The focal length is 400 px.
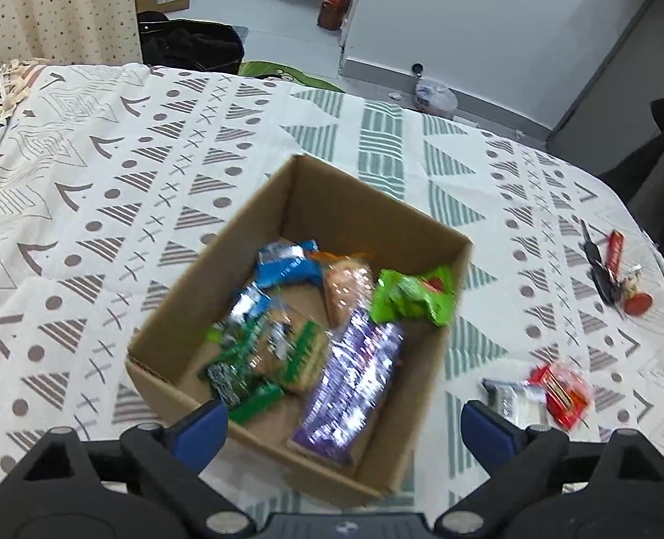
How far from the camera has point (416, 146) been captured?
1.641ft

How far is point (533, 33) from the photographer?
3.858 ft

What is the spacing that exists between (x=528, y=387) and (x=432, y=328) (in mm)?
136

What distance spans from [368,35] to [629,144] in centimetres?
102.2

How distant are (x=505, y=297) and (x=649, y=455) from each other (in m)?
0.35

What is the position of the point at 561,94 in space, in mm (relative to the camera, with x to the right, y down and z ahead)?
(937, -755, 1356)

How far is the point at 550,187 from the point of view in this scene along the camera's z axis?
20.40 inches

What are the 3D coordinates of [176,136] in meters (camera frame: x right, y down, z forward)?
(-0.187, -0.163, 0.440)

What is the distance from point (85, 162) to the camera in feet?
1.28

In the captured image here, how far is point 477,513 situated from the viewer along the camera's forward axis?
0.187 feet

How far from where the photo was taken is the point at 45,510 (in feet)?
0.16

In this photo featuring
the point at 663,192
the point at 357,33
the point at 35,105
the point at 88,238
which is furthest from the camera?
the point at 357,33

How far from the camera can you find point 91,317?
0.29 m

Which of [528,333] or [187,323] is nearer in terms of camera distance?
[187,323]

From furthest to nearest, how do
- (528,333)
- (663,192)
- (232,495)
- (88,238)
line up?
(663,192), (528,333), (88,238), (232,495)

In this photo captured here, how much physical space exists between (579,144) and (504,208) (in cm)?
122.3

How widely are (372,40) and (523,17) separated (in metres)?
0.58

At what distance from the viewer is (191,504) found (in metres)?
0.06

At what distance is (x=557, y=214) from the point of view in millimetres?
486

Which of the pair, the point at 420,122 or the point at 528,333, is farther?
the point at 420,122

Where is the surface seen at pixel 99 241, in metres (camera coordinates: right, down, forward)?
(-0.221, -0.031, 0.335)

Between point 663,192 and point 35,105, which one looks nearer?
point 35,105

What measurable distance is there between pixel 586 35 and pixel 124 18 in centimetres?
150.8
